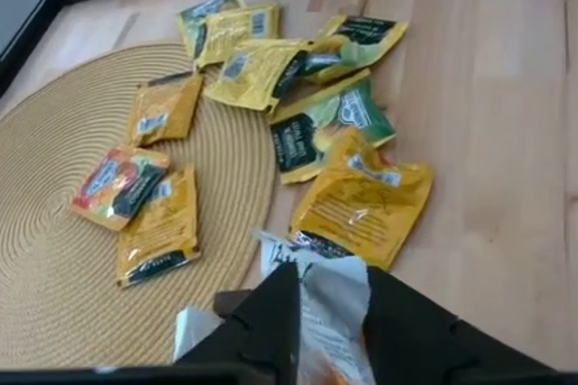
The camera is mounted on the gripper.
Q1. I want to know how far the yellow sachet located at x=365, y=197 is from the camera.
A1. 231mm

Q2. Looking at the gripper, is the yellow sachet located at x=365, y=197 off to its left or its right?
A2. right

